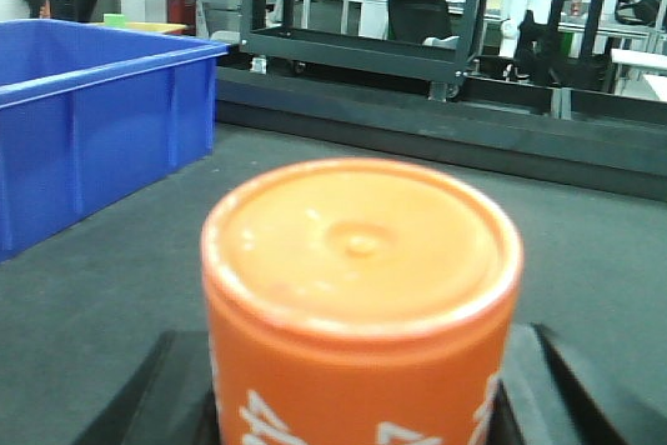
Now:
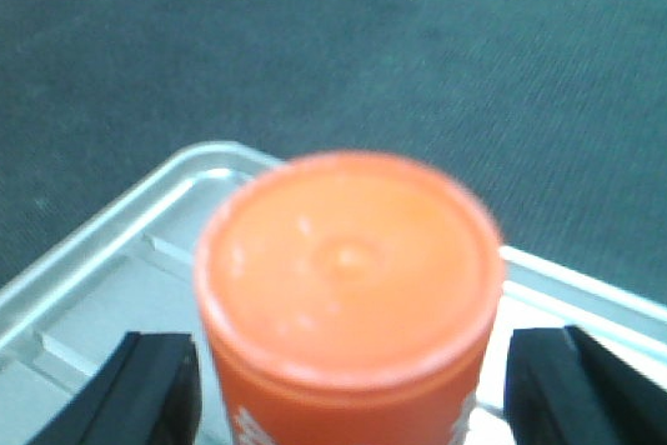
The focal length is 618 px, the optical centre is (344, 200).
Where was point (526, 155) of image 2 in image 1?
hidden
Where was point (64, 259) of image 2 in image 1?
hidden
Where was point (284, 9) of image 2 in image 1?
hidden
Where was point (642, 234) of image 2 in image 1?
hidden
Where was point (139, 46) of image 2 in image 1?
[138, 319]
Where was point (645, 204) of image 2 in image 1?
hidden
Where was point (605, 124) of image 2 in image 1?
hidden
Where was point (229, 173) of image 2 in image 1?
hidden
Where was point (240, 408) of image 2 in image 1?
moved
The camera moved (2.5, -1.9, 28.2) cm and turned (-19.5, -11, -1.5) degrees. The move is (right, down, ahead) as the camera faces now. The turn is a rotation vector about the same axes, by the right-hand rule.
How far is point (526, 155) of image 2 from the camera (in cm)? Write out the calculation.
In image 1: hidden, so can't triangulate
Estimated depth ≈ 24.0 cm
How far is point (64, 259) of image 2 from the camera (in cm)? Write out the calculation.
In image 1: hidden, so can't triangulate
Estimated depth ≈ 19.1 cm
